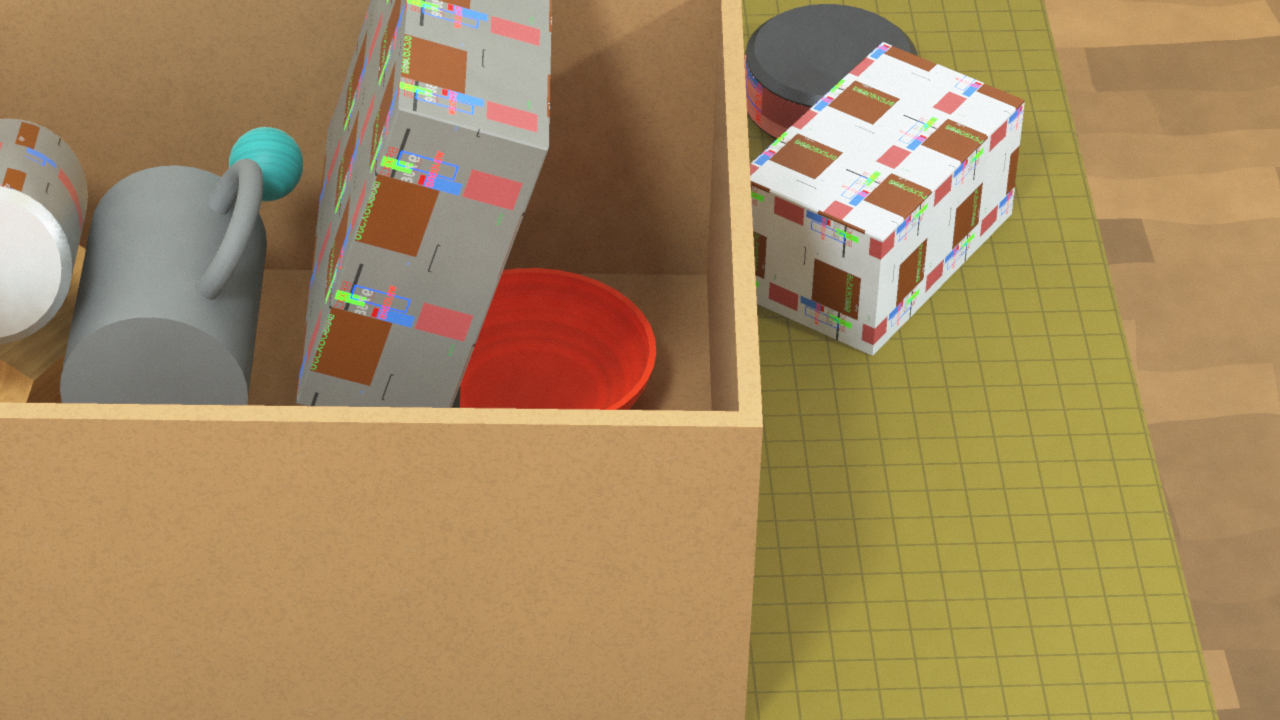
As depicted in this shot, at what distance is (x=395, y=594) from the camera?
144.1 cm

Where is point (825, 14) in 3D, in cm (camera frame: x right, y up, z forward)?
(9.2, 17.2, 181.9)

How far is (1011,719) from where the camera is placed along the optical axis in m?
1.507

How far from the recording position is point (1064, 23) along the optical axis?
9.613ft

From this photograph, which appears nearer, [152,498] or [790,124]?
[152,498]

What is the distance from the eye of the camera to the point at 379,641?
145.8 centimetres

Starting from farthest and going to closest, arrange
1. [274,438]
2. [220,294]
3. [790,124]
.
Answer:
1. [790,124]
2. [220,294]
3. [274,438]

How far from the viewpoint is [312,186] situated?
167.7 cm

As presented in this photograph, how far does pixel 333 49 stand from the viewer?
1.627 meters

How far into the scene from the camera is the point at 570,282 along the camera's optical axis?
5.448ft

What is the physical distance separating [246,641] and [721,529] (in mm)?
198

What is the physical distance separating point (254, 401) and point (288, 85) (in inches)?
5.60

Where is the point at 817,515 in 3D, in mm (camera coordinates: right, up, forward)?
(77, -68, 1596)

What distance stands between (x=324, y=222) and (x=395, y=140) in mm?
156

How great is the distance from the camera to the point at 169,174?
1.547 metres

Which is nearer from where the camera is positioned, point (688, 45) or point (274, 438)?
point (274, 438)

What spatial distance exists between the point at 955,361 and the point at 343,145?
1.027 feet
